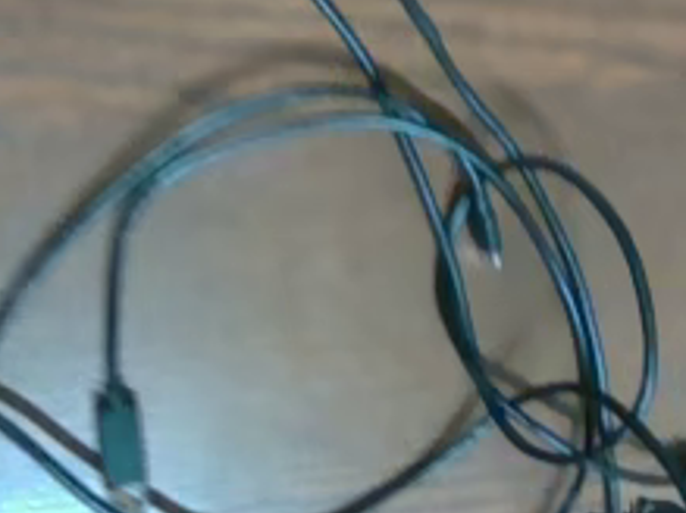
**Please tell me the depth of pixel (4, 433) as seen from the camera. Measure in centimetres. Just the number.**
33.5

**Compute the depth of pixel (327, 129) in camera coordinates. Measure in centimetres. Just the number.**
37.1

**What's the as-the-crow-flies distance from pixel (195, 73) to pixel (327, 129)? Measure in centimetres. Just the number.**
5.2

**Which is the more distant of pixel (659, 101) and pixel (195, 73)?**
pixel (659, 101)

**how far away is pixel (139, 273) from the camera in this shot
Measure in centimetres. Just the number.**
34.9

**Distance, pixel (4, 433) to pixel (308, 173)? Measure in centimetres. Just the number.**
13.8

